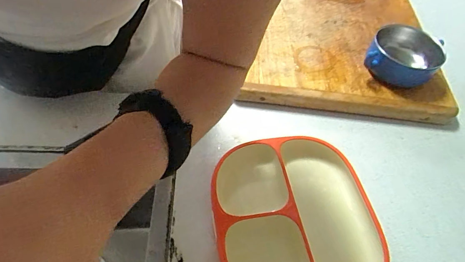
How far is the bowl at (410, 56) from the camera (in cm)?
48.7
